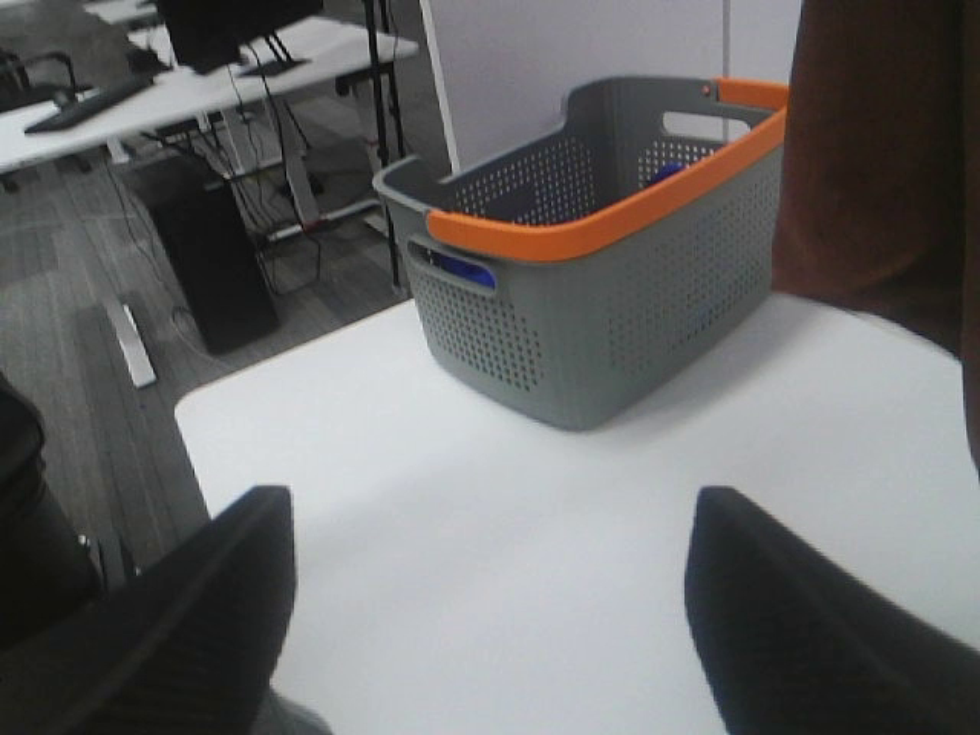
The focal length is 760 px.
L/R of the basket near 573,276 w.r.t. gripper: right
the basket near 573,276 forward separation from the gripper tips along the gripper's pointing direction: 42.6 cm
